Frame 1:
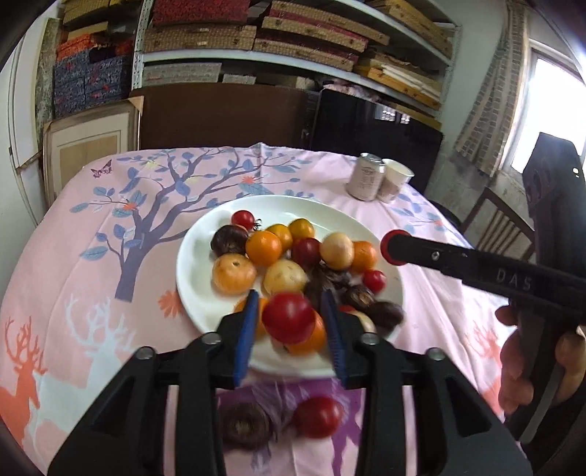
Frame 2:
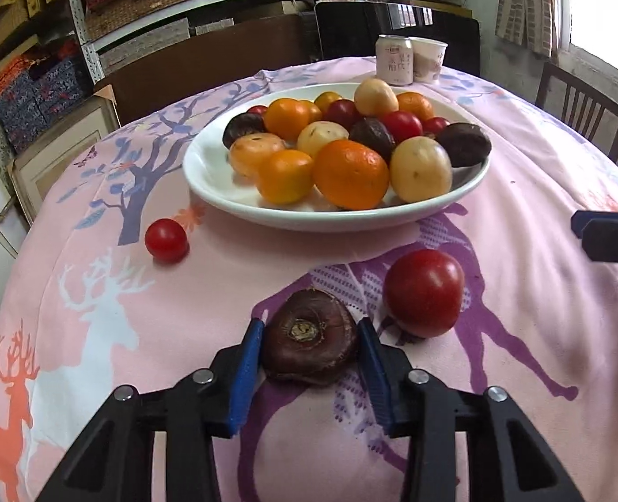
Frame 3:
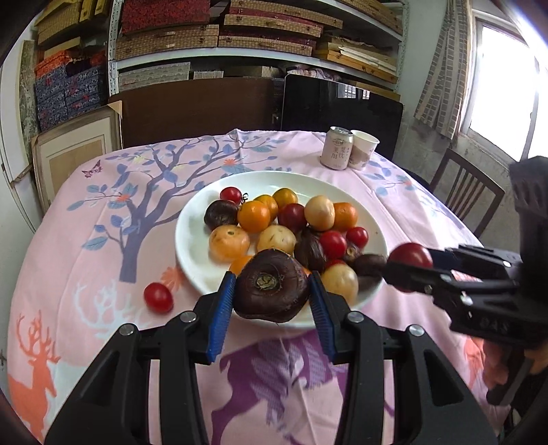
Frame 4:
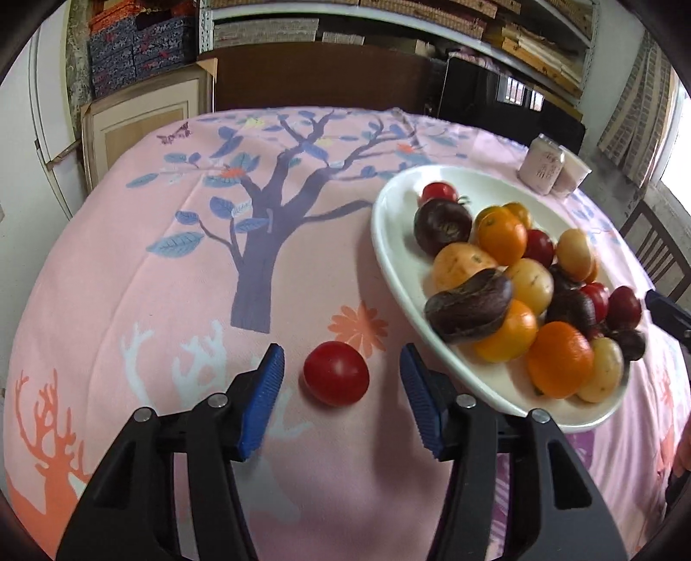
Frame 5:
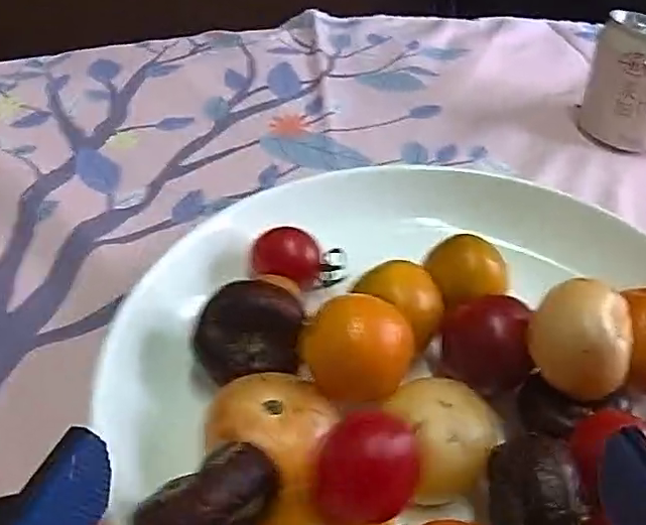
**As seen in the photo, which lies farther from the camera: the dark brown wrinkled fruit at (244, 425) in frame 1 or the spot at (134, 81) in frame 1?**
spot at (134, 81) in frame 1

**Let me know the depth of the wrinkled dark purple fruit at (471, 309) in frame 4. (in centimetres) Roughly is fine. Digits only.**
10

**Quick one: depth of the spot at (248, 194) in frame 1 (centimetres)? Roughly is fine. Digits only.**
38

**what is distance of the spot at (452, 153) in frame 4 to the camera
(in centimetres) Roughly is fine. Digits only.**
34

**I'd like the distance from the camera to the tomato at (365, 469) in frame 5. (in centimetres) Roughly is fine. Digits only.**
14

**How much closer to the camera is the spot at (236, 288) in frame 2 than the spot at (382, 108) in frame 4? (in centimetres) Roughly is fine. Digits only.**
72

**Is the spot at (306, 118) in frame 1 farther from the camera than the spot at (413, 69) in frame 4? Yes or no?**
yes

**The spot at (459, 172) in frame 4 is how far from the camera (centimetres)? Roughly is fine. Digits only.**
23

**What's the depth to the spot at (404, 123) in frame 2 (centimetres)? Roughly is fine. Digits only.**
17

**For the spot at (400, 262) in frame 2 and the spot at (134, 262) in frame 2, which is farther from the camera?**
spot at (134, 262) in frame 2

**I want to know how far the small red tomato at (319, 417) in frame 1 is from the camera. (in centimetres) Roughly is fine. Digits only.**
13

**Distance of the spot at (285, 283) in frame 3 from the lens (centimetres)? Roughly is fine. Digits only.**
11

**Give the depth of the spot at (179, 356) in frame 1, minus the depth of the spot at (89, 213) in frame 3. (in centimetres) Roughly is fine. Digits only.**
-19

